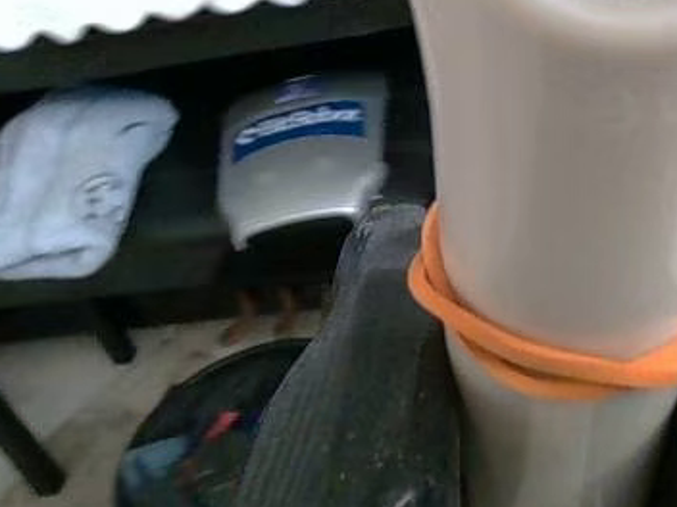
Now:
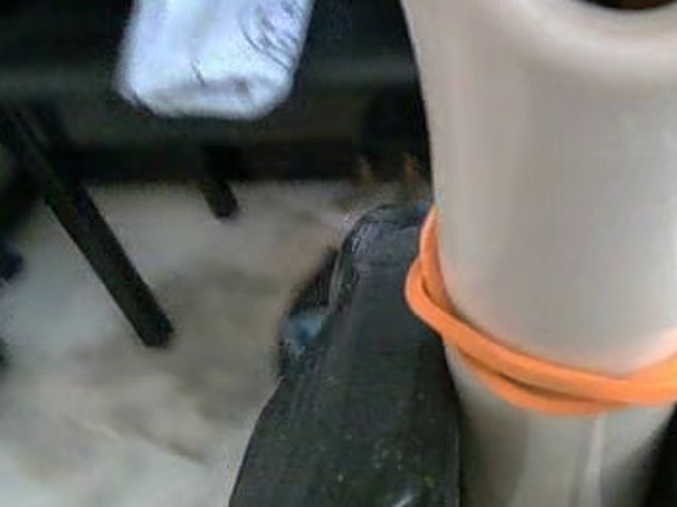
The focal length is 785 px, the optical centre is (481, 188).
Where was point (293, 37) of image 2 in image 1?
[120, 207]
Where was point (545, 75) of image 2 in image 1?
moved
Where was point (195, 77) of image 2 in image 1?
[32, 249]
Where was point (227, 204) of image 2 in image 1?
[125, 349]
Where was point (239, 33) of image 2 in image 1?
[72, 208]
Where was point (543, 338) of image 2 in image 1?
moved
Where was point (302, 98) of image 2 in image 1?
[133, 257]
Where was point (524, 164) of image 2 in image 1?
moved
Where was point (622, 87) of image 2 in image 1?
moved
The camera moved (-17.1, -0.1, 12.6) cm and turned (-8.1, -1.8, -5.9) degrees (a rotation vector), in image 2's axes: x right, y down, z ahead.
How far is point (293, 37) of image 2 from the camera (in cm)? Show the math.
Match in image 1: (120, 207)
Lens distortion: small
Without the rotation = (120, 207) rotated by (8.1, 1.8, 5.9) degrees = (152, 60)
Parallax in x = 152 - 293 = -141 px
Pixels from centre = 152 - 481 = -329 px
Depth = (focal length * move right - pixels from centre * move ahead) / parallax = (785 * (-17.1) - (-329) * 12.6) / (-141) = (-13423.5 - (-4145.4)) / (-141) = -9278.1 / (-141) = 65.8 cm
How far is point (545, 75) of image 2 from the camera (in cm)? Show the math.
Match in image 1: it moved, so can't triangulate
Depth ~ 5.5 cm
